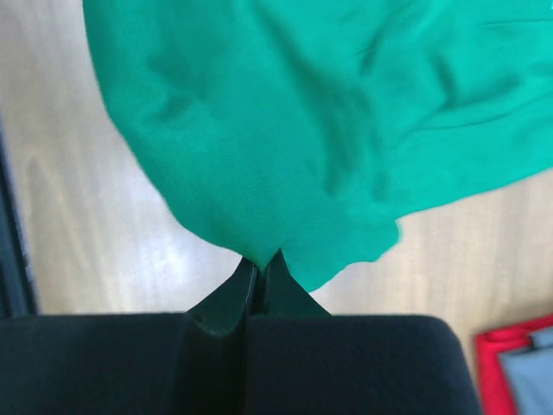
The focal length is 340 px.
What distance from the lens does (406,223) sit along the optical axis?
0.281m

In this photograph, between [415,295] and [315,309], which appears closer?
[315,309]

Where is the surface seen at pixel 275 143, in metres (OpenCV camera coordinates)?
(-0.002, -0.044, 0.226)

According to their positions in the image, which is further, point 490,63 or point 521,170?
point 521,170

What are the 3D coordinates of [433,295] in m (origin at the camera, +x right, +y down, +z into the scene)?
(0.138, 0.077, 0.300)

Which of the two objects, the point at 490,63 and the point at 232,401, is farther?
the point at 490,63

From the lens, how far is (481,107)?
0.845ft

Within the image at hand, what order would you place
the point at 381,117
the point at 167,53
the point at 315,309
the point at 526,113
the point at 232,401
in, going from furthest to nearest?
the point at 526,113, the point at 381,117, the point at 167,53, the point at 315,309, the point at 232,401

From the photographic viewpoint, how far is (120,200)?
253 mm

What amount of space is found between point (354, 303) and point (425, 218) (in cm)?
9.4

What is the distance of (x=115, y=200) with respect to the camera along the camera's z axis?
252 millimetres

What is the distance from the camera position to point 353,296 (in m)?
0.292

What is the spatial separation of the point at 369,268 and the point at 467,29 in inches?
7.71

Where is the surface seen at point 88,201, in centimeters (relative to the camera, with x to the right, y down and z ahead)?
(-14.2, -0.6, 25.1)

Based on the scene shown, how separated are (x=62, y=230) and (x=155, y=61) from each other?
0.146 metres

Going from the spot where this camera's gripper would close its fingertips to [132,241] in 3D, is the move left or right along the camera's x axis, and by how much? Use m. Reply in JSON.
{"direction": "left", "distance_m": 0.107}

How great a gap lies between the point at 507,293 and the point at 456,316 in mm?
52

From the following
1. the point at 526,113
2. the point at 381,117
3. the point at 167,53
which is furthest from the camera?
the point at 526,113

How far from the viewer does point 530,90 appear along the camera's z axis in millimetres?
259

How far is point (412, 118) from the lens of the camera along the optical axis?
0.821 feet

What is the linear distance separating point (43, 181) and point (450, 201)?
1.034ft

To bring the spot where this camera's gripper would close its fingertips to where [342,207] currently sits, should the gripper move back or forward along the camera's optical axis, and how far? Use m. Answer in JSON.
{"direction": "forward", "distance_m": 0.098}

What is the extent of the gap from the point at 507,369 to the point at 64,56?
420mm

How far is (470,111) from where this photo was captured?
0.257m

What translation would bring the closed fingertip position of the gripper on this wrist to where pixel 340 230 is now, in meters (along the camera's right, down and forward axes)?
(0.052, -0.004, 0.103)

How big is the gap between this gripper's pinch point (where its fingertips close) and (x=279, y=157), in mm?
94

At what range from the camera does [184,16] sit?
212mm
